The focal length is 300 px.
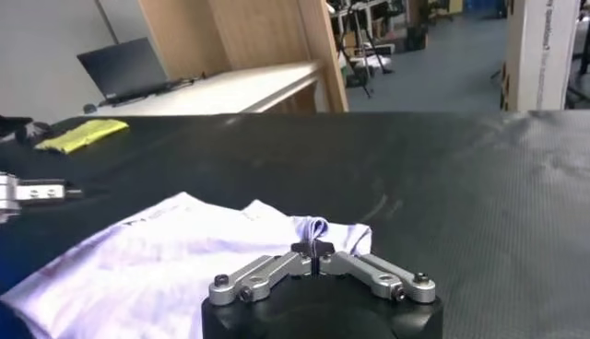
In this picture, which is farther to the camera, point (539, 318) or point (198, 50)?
point (198, 50)

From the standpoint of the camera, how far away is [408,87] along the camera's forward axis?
3.231m

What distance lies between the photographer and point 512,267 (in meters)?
0.217

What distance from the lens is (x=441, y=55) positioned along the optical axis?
13.007ft

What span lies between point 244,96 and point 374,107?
2.239 metres

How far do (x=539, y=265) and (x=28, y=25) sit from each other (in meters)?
3.539

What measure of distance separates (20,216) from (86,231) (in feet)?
0.752

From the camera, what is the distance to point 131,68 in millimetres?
1537

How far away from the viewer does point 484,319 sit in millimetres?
192

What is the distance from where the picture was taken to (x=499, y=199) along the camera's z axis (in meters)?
0.280

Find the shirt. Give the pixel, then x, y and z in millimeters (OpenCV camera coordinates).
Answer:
[185,249], at (-108, 72, 293)

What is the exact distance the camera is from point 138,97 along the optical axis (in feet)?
5.199

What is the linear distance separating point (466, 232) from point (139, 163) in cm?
61.1

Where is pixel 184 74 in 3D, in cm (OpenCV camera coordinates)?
(-76.8, -68.7, 207.2)

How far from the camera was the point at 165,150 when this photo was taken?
2.177ft

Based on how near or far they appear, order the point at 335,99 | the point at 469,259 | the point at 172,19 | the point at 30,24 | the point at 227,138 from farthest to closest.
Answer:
the point at 30,24 → the point at 172,19 → the point at 335,99 → the point at 227,138 → the point at 469,259

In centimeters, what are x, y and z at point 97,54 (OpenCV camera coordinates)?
(-99.4, -59.5, 149.5)
